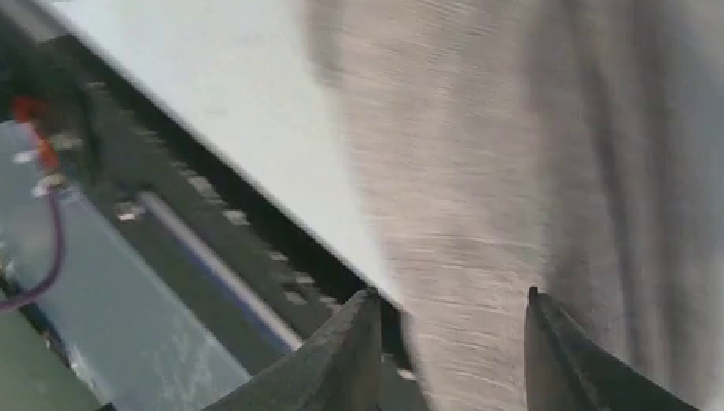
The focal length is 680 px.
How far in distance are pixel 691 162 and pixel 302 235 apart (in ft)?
0.59

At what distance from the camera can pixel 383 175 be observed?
169mm

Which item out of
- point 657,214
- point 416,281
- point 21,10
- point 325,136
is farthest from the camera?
point 21,10

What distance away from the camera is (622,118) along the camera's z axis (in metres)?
0.14

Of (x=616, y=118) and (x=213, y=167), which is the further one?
(x=213, y=167)

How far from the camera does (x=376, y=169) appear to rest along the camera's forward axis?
0.554ft

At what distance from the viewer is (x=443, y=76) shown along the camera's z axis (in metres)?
0.15

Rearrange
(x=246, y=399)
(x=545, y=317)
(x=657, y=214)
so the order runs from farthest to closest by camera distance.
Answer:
(x=657, y=214), (x=545, y=317), (x=246, y=399)

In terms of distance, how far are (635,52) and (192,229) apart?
0.926ft

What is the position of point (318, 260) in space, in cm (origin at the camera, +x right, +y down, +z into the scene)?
(-1.7, 2.3, 28.4)

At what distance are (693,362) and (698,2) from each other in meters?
0.09

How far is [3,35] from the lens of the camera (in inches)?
16.89

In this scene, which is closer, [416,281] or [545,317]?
[545,317]

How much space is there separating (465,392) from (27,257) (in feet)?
2.34

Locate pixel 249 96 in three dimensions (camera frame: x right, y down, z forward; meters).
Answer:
(-0.041, -0.041, 0.265)

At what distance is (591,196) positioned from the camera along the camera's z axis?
5.63 inches

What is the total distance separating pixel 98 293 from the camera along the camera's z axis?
595 mm

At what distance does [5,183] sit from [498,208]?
64.2 cm

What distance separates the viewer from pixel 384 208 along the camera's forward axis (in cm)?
17.4

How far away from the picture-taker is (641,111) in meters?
0.13

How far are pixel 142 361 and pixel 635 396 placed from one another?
0.56m

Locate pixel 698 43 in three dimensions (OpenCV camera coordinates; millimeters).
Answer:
(65, -31, 124)
